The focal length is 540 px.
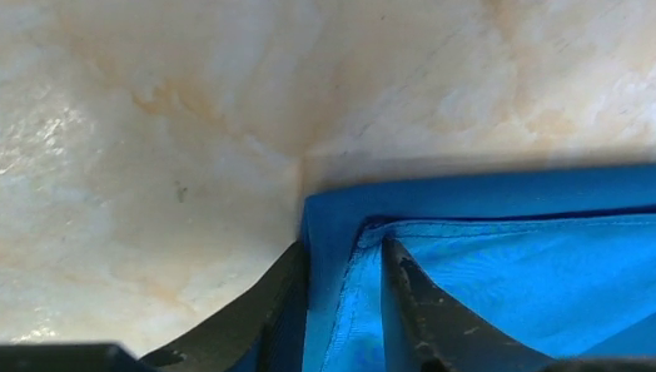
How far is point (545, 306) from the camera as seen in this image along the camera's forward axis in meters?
0.214

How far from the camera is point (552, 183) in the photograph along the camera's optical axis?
0.166 metres

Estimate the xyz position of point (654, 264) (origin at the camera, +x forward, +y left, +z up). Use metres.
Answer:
(0.216, -0.133, -0.032)

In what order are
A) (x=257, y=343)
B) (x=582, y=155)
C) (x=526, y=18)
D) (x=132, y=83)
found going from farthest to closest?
(x=582, y=155) > (x=526, y=18) > (x=132, y=83) > (x=257, y=343)

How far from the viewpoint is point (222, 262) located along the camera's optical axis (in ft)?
0.473

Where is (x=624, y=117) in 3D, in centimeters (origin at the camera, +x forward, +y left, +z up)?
(16.1, -9.0, 2.1)

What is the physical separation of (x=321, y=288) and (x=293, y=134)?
0.052 meters

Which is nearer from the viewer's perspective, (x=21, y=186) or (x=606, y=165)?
(x=21, y=186)

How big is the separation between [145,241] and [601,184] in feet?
0.460

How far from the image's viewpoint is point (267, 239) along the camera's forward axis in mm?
145

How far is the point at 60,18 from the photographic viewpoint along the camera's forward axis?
9.2 cm

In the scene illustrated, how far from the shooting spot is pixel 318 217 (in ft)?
0.461

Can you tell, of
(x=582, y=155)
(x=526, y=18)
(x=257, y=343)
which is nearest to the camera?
(x=257, y=343)

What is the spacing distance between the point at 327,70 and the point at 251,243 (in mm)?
52

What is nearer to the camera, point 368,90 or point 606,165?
point 368,90

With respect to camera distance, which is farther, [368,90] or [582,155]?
[582,155]

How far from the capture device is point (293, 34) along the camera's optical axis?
108 mm

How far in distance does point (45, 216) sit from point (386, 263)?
0.249ft

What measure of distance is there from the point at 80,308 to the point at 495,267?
0.130m

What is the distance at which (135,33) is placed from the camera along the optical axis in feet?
0.320

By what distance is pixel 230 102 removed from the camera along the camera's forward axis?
11.3cm

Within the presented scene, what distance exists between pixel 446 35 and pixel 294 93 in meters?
0.036

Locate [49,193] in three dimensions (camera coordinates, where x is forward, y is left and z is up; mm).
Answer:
(113, 58, -2)
